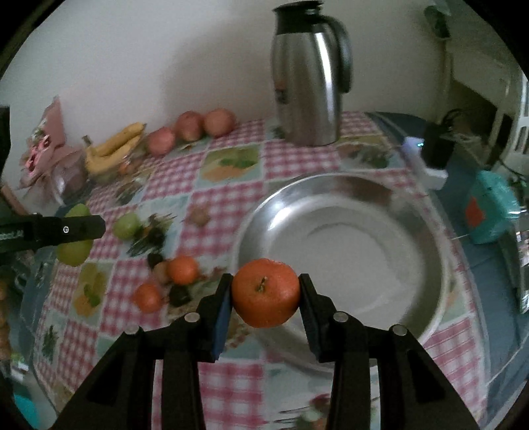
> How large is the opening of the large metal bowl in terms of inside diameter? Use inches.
Roughly 8 inches
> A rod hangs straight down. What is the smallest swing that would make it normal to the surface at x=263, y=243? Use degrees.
Roughly 40 degrees
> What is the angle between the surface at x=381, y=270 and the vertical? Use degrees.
Roughly 88 degrees
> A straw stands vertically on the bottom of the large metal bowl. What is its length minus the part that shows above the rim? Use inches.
Roughly 1 inch
